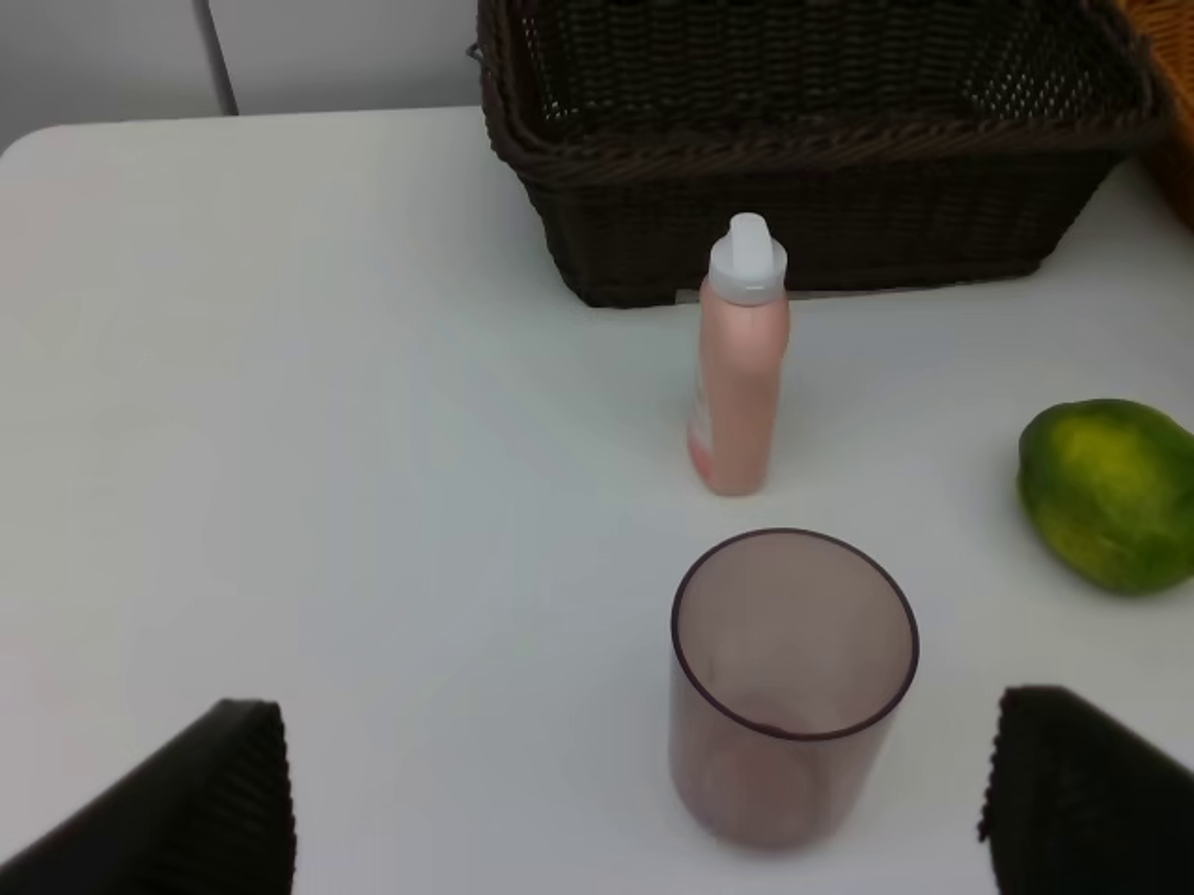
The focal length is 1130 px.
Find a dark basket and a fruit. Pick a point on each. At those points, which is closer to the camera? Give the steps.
Dark basket: pixel (915, 140), depth ≈ 46.6 cm
Fruit: pixel (1105, 465), depth ≈ 41.4 cm
Compare the depths: 41.4 < 46.6
Closer to the camera: fruit
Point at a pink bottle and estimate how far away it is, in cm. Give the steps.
Position in the image: (743, 299)
Opposite edges: (700, 351), (781, 359)
Span in the image = √((781 − 700)² + (359 − 351)²) = 81 px
Physical span ≈ 3.1 cm
Depth = focal length × physical span ÷ span in the image = 1130 × 3.1 ÷ 81 = 43.2 cm
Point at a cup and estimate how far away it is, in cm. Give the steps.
Position in the image: (793, 633)
Opposite edges: (792, 846), (797, 531)
Span in the image = √((797 − 792)² + (846 − 531)²) = 315 px
Physical span ≈ 10.3 cm
Depth = focal length × physical span ÷ span in the image = 1130 × 10.3 ÷ 315 = 36.9 cm
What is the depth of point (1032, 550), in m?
0.455
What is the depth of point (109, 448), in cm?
48.4
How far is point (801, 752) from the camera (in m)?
0.298
